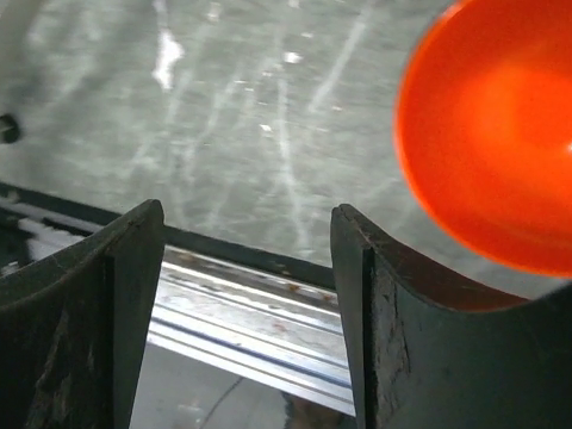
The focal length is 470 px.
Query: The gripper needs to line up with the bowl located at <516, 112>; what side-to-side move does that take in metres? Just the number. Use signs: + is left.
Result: -0.113
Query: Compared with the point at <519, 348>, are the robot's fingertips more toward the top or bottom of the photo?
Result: top
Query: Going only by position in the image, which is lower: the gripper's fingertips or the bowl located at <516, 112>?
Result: the gripper's fingertips
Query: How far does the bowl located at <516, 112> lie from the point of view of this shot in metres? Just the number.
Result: 0.204
